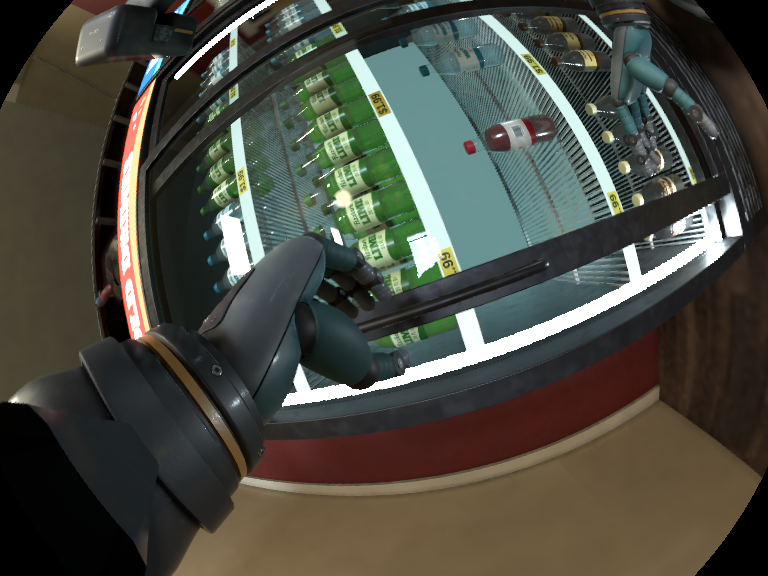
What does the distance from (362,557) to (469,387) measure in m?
1.25

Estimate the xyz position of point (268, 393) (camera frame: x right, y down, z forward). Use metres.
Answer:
(-0.036, 0.033, 0.070)

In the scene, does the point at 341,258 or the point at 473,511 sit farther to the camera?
the point at 473,511

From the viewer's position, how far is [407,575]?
0.58 meters

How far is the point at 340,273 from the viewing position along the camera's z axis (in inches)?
7.65

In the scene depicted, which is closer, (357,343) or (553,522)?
(357,343)

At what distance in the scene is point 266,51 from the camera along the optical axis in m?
0.37

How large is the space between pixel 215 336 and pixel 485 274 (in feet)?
0.98

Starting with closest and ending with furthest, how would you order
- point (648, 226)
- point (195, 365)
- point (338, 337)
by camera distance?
point (195, 365), point (338, 337), point (648, 226)

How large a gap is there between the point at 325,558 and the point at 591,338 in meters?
1.49

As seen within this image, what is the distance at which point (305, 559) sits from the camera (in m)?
0.73

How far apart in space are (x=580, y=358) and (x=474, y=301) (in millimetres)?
184

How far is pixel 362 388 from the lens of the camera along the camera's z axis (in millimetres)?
123

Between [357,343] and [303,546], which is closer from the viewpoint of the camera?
[357,343]

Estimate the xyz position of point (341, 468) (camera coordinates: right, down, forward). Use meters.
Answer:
(-0.261, 1.107, 1.281)

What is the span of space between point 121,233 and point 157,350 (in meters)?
1.00

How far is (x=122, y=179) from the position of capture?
0.55 metres

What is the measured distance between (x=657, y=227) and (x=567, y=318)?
0.23m

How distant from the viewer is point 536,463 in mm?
990

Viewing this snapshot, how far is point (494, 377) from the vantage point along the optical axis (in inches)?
12.28

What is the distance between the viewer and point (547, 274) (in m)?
0.28

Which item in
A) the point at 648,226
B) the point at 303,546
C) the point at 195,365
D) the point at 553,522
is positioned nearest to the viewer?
the point at 195,365

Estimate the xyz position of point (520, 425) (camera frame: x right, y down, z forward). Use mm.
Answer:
(691, 696, 1034)
